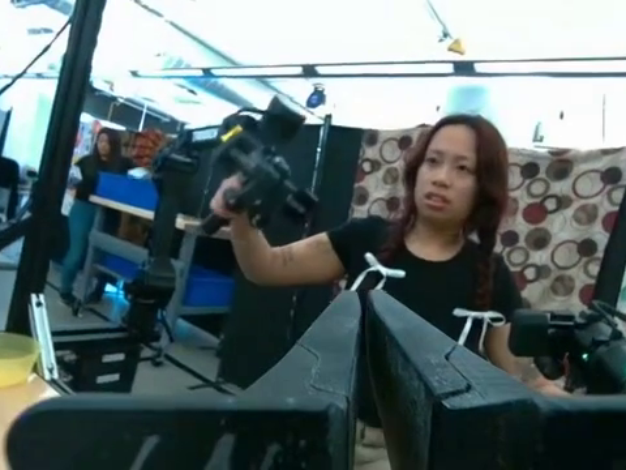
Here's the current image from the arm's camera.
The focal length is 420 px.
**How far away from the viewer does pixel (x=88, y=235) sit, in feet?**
11.2

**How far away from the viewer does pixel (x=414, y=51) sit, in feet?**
10.7

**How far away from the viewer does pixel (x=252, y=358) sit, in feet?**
9.1

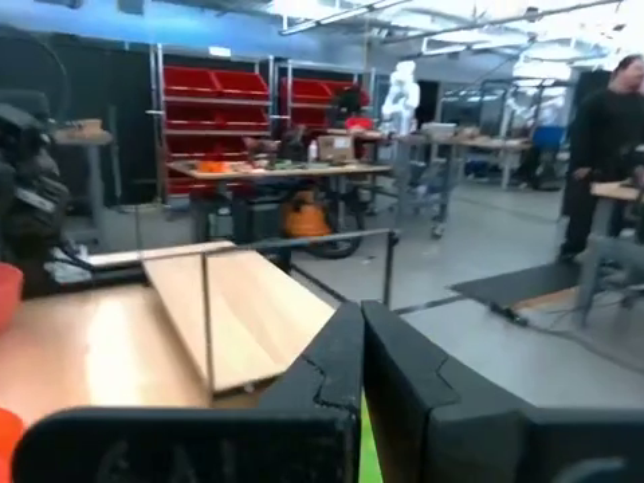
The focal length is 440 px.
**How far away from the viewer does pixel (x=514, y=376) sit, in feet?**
6.5

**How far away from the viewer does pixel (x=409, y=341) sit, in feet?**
0.3

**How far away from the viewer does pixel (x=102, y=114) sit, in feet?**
12.9

